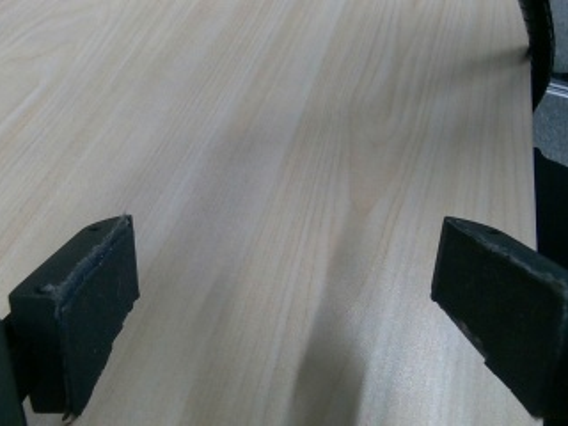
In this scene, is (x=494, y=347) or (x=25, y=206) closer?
(x=494, y=347)

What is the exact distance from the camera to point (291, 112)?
0.591ft

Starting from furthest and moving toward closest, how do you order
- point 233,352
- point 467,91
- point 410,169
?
point 467,91
point 410,169
point 233,352

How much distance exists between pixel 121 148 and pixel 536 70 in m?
0.220

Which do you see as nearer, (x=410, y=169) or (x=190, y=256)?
(x=190, y=256)

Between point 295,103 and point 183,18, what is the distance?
3.36 inches

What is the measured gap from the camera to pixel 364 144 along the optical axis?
0.574 feet

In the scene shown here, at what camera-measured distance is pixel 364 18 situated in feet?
0.730

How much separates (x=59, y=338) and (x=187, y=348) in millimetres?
65

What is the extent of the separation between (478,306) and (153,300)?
3.83 inches

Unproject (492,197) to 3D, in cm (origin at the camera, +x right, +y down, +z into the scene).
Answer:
(8.7, -0.6, 16.8)

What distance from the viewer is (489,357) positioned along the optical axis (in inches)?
3.25

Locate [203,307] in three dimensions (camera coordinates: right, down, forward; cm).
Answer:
(-2.8, 3.3, 13.0)

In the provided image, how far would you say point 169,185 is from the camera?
0.153 m

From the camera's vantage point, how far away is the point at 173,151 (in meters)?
0.162

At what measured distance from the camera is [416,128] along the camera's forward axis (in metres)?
0.183

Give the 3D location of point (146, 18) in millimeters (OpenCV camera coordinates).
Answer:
(-75, -107, 205)

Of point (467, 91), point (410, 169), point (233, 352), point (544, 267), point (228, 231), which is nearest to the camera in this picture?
point (544, 267)

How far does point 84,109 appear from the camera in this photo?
0.552ft

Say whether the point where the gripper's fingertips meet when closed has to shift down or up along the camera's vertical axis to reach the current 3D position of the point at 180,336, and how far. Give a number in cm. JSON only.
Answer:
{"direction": "down", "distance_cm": 3.3}

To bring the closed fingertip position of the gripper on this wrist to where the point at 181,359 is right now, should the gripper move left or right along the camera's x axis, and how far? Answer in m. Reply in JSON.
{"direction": "left", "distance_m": 0.033}

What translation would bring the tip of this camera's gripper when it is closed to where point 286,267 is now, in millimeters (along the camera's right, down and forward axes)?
(1, 12, 27)

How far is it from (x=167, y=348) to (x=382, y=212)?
3.77 inches

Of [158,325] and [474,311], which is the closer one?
[474,311]

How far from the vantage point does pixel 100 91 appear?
0.175 metres

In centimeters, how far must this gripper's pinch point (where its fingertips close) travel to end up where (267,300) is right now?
3.1

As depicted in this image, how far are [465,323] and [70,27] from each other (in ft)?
0.737
